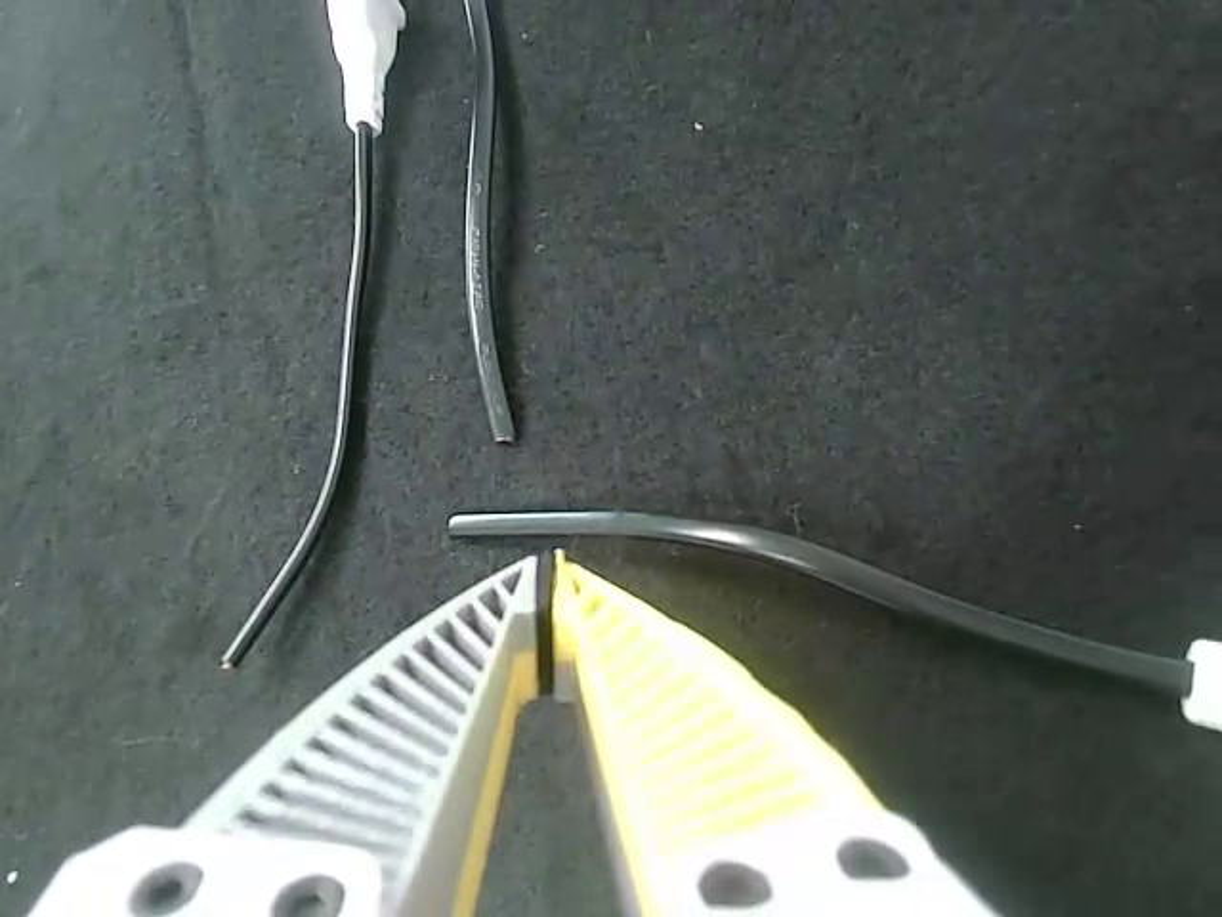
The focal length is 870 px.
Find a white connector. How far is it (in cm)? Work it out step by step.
Pixel: (1203, 702)
Edge pixels: (1201, 640), (1201, 725)
Size in pixels = 725 - 640 = 85 px
Actual size ~ 1.3 cm
Depth = focal length * actual size / size in pixels = 870 * 1.3 / 85 = 13.3 cm
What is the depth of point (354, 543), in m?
0.187
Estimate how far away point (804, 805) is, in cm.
8.2
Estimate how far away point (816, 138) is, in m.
0.181
